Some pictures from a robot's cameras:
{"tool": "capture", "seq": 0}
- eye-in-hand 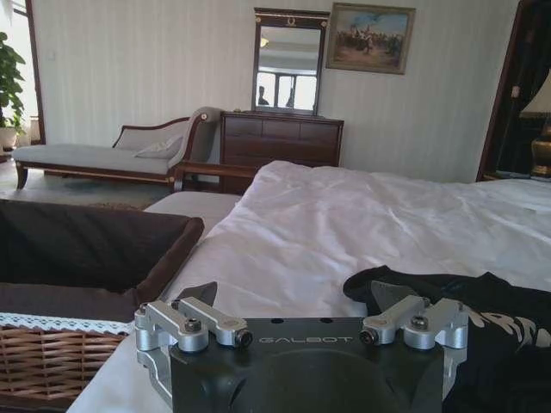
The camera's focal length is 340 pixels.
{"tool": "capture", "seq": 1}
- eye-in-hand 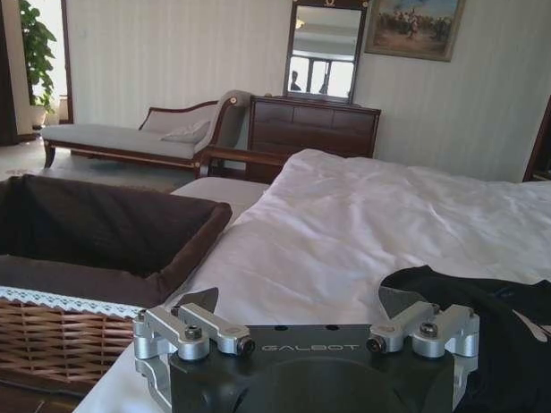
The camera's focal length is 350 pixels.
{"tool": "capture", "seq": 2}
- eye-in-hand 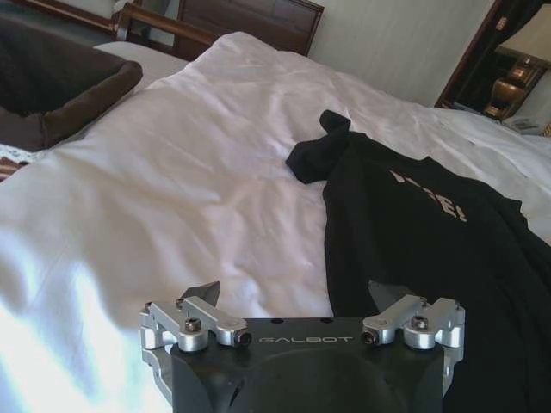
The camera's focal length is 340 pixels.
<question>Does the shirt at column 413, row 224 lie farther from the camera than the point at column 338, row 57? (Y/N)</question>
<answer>N</answer>
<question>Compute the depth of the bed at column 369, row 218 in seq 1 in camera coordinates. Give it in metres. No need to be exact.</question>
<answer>0.8m</answer>
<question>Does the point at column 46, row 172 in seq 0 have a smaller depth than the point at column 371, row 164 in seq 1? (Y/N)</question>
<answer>N</answer>
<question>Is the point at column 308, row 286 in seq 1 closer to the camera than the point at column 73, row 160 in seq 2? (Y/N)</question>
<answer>N</answer>
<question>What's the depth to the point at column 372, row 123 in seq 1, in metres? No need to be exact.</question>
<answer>3.0m</answer>
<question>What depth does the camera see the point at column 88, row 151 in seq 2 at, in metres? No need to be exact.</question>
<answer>0.3m</answer>
